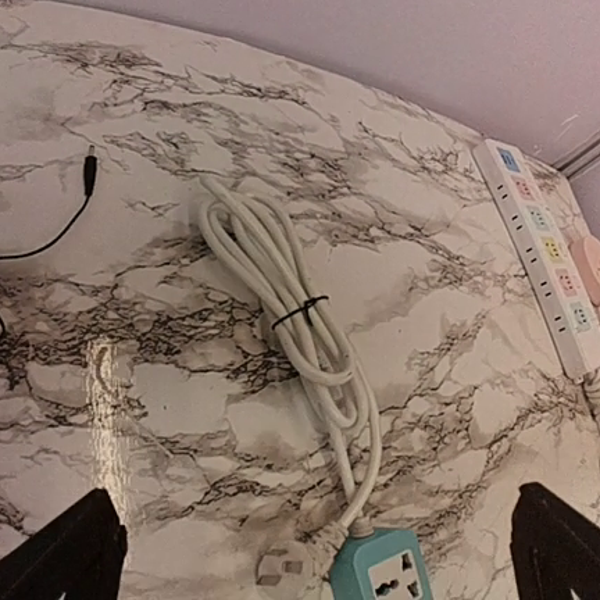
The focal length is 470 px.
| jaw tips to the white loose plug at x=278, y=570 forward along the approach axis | 7.7 cm |
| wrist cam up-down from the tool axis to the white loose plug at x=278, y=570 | 15.9 cm down |
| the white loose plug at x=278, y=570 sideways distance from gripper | 2.0 cm left |
